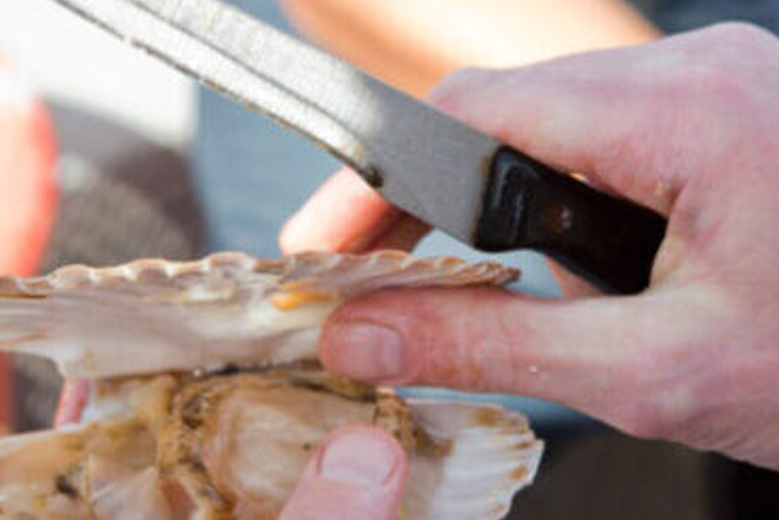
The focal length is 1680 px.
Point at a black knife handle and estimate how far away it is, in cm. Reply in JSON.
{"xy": [568, 223], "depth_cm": 30.3}
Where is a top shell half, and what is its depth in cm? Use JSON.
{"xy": [180, 311], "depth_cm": 33.1}
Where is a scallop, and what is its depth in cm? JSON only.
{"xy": [193, 432], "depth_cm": 35.5}
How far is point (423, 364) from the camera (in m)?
0.310
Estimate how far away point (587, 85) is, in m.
0.302
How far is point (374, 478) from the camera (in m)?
0.281
